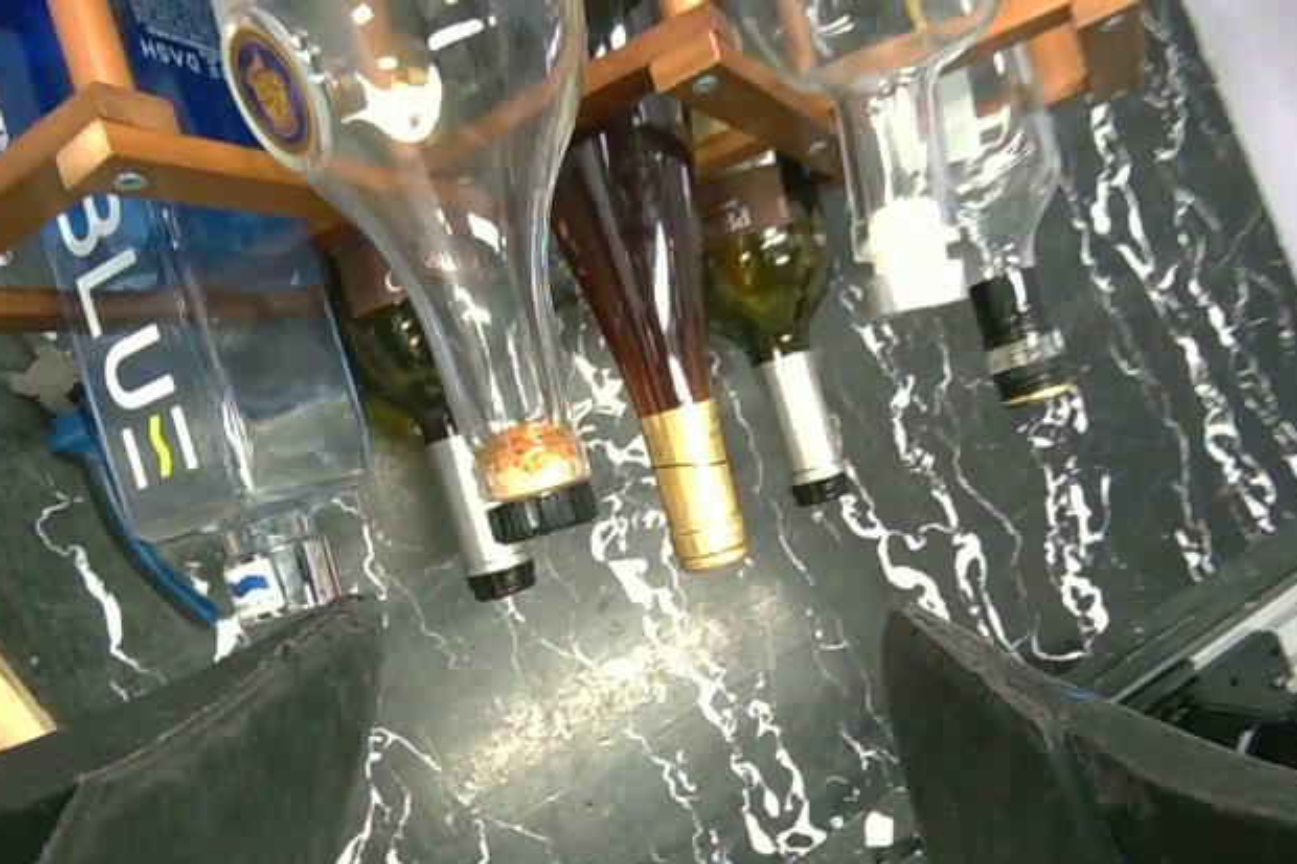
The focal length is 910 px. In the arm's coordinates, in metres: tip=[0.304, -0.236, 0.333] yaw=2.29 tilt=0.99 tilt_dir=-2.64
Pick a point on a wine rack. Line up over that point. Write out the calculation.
Wine rack: pixel (88, 147)
Going straight down, the gripper lands at: (441, 593)
Offset right in the picture ≈ -0.104 m
Offset up in the picture ≈ 0.104 m
Picture right, in the arm's axes = (cos(yaw), sin(yaw)) = (cos(2.29), sin(2.29)) = (-0.659, 0.752)
Picture up, in the arm's axes = (-sin(yaw), cos(yaw)) = (-0.752, -0.659)
Move = offset right * picture right + offset up * picture up = -0.104 * (-0.659, 0.752) + 0.104 * (-0.752, -0.659) = (-0.010, -0.147) m
Target = tip + move = (0.304, -0.236) + (-0.010, -0.147) = (0.294, -0.383) m
Distance to move = sqrt((-0.010)^2 + (-0.147)^2) = 0.147 m
Lined up to begin with (within 0.02 m)? 0.147 >= 0.02, so no
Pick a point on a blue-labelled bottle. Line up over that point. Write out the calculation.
Blue-labelled bottle: pixel (191, 377)
Going straight down, the gripper lands at: (441, 593)
Offset right in the picture ≈ -0.089 m
Offset up in the picture ≈ 0.065 m
Picture right, in the arm's axes = (cos(yaw), sin(yaw)) = (cos(2.29), sin(2.29)) = (-0.659, 0.752)
Picture up, in the arm's axes = (-sin(yaw), cos(yaw)) = (-0.752, -0.659)
Move = offset right * picture right + offset up * picture up = -0.089 * (-0.659, 0.752) + 0.065 * (-0.752, -0.659) = (0.010, -0.110) m
Target = tip + move = (0.304, -0.236) + (0.010, -0.110) = (0.314, -0.346) m
Distance to move = sqrt(0.010^2 + (-0.110)^2) = 0.110 m
Lined up to begin with (within 0.02 m)? 0.110 >= 0.02, so no
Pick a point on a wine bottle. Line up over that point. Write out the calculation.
Wine bottle: pixel (664, 312)
Going straight down, the gripper lands at: (441, 593)
Offset right in the picture ≈ 0.063 m
Offset up in the picture ≈ 0.103 m
Picture right, in the arm's axes = (cos(yaw), sin(yaw)) = (cos(2.29), sin(2.29)) = (-0.659, 0.752)
Picture up, in the arm's axes = (-sin(yaw), cos(yaw)) = (-0.752, -0.659)
Move = offset right * picture right + offset up * picture up = 0.063 * (-0.659, 0.752) + 0.103 * (-0.752, -0.659) = (-0.119, -0.021) m
Target = tip + move = (0.304, -0.236) + (-0.119, -0.021) = (0.185, -0.257) m
Distance to move = sqrt((-0.119)^2 + (-0.021)^2) = 0.121 m
Lined up to begin with (within 0.02 m)? 0.121 >= 0.02, so no
